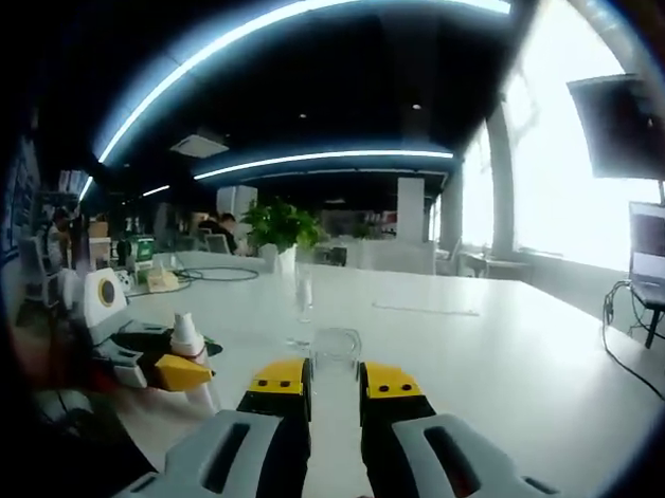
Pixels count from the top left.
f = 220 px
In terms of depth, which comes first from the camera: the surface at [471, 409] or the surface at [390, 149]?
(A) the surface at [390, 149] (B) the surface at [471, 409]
B
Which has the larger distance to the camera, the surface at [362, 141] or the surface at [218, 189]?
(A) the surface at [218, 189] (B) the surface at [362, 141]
A
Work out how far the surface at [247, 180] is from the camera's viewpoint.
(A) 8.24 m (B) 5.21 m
B
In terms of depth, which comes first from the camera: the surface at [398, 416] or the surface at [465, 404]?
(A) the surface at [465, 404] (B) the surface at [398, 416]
B
